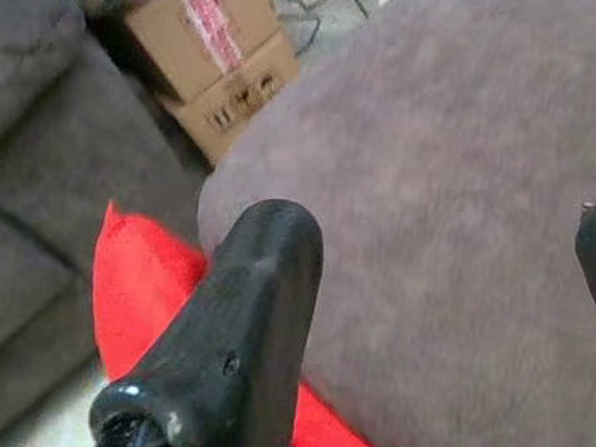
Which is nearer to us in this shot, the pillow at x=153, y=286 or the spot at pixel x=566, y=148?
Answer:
The spot at pixel x=566, y=148
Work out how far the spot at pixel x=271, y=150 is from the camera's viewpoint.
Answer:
12.2in
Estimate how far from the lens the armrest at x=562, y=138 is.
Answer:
9.6in
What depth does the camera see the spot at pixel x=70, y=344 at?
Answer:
37.5in
